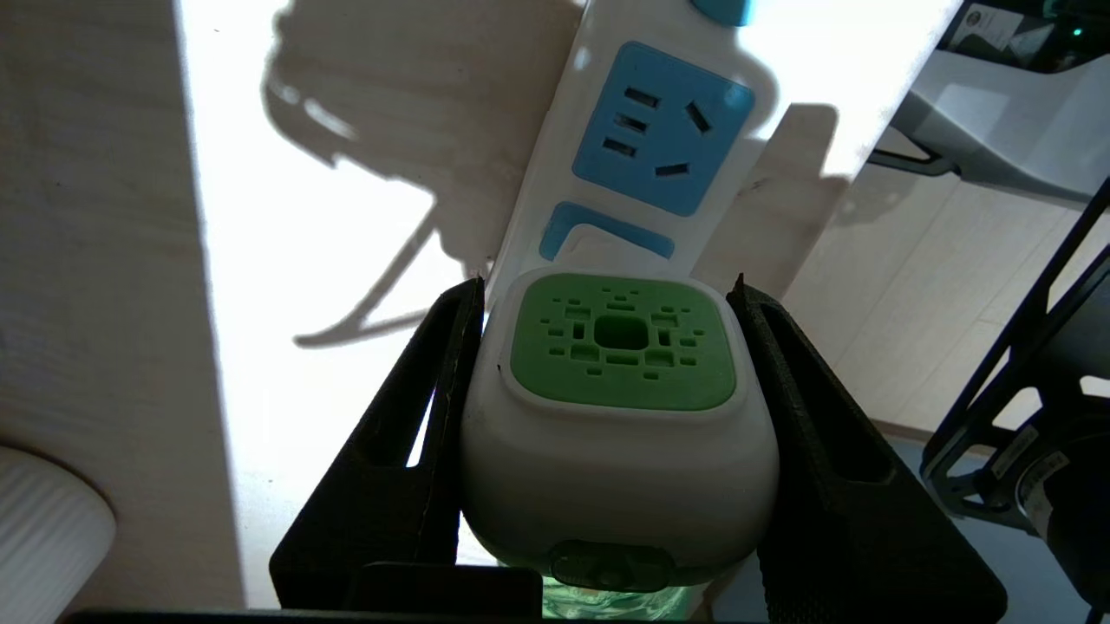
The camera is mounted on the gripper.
1. How wide do my fingers need to spread to hold the free blue socket located at x=662, y=131 (m)? Digits only.
0.041
2. Between the free blue socket located at x=662, y=131 and the white mug located at x=44, y=520, what's closest to the camera?
free blue socket
3. Using depth, how far is the free blue socket located at x=662, y=131 from the white mug located at x=44, y=520 (m)? Digits only.
0.320
